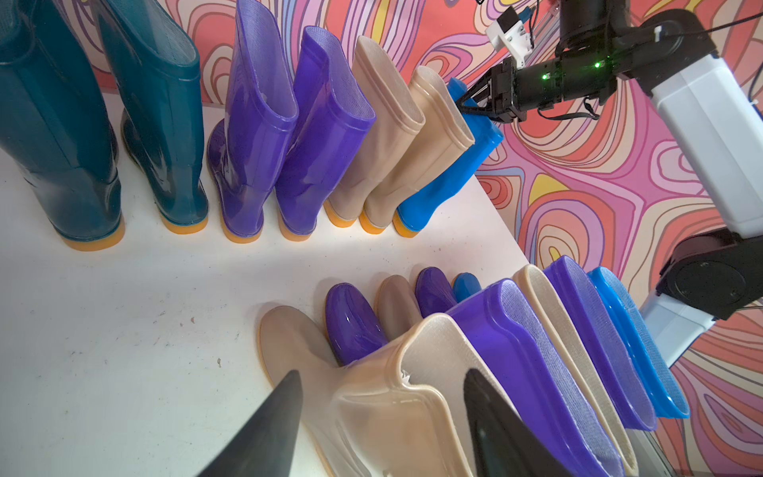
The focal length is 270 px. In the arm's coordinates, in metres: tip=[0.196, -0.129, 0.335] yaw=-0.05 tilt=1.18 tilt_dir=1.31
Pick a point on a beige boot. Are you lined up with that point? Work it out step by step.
Beige boot: pixel (443, 140)
Where the gripper would land if lowered straight down: (261, 434)
Gap right in the image ≈ 0.137 m
Gap up in the image ≈ 0.323 m
Image right, in the arm's axes = (cos(yaw), sin(yaw)) = (cos(-0.05), sin(-0.05)) = (0.999, -0.050)
Image up, in the arm's axes = (-sin(yaw), cos(yaw)) = (0.050, 0.999)
Move = gap right * image right + gap up * image up = 0.137 * (0.999, -0.050) + 0.323 * (0.050, 0.999) = (0.153, 0.316) m
Target = tip + move = (0.196, -0.129) + (0.153, 0.316) = (0.349, 0.187) m
Length of the move = sqrt(0.153^2 + 0.316^2) = 0.351 m
Lined up (within 0.02 m)? 0.351 >= 0.02, so no
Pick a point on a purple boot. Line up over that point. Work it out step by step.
Purple boot: pixel (337, 116)
Where the gripper would land if lowered straight down: (261, 434)
Gap right in the image ≈ -0.022 m (measured in the arm's xy plane; from this camera angle, the point appears right of the landing spot)
Gap up in the image ≈ 0.241 m
Image right, in the arm's axes = (cos(yaw), sin(yaw)) = (cos(-0.05), sin(-0.05)) = (0.999, -0.050)
Image up, in the arm's axes = (-sin(yaw), cos(yaw)) = (0.050, 0.999)
Move = gap right * image right + gap up * image up = -0.022 * (0.999, -0.050) + 0.241 * (0.050, 0.999) = (-0.010, 0.242) m
Target = tip + move = (0.196, -0.129) + (-0.010, 0.242) = (0.186, 0.113) m
Length of the move = sqrt((-0.010)^2 + 0.242^2) = 0.242 m
Lined up before moving (within 0.02 m)? 0.242 >= 0.02, so no
